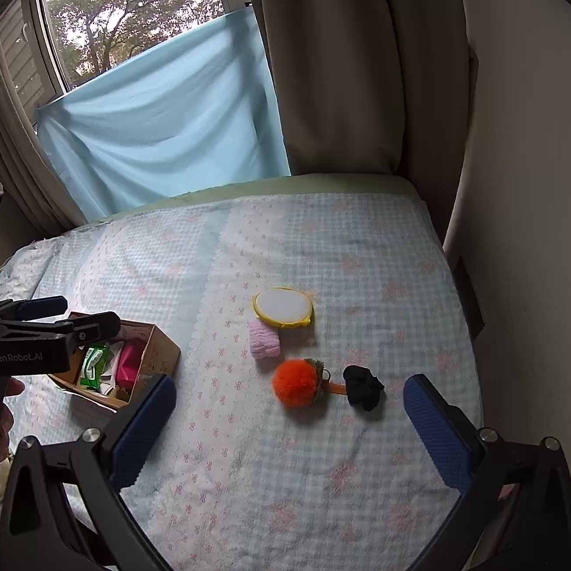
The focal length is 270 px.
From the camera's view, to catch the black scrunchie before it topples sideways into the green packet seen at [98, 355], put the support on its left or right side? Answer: left
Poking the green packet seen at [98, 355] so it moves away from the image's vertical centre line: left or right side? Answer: right
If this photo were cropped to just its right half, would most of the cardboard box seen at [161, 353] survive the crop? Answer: no
